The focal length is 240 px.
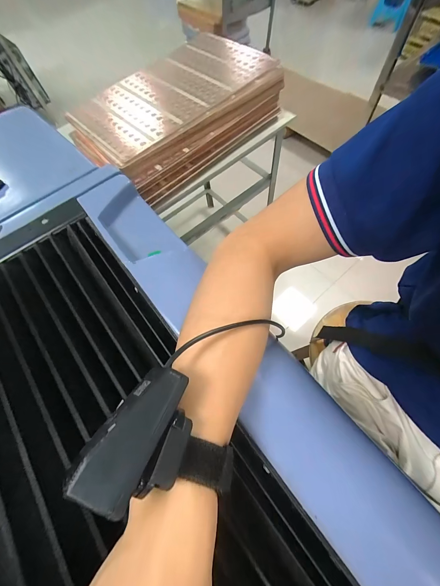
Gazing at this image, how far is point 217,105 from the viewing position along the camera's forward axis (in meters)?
0.585

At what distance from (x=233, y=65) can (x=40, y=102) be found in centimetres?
201.3

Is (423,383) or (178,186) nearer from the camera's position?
(423,383)

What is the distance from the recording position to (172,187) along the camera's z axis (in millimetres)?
605

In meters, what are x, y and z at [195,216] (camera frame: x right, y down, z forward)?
(-0.152, -0.474, 1.467)

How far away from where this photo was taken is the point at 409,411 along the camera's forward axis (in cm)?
33.6

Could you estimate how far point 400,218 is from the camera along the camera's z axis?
198mm

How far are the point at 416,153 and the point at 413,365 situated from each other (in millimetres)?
292

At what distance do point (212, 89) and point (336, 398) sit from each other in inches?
29.67

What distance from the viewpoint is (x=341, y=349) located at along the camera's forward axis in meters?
0.437

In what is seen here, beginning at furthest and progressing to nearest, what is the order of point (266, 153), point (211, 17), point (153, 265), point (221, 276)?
point (211, 17) → point (266, 153) → point (153, 265) → point (221, 276)

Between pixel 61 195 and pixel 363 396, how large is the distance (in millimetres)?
535

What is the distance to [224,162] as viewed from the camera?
0.663m

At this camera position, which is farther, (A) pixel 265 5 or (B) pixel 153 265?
(A) pixel 265 5

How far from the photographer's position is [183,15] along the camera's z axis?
1.718m

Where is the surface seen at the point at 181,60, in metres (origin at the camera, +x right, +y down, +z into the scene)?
(-0.111, -0.669, 0.685)

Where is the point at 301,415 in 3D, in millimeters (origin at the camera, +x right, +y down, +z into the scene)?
(77, 116, 225)

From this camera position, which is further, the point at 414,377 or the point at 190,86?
the point at 190,86

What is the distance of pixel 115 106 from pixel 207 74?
0.261 m

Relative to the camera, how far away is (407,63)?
108.7 centimetres

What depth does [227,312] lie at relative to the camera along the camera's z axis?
0.192 m

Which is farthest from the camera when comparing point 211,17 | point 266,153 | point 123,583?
point 211,17

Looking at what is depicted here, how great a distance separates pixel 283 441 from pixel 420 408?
0.833 feet
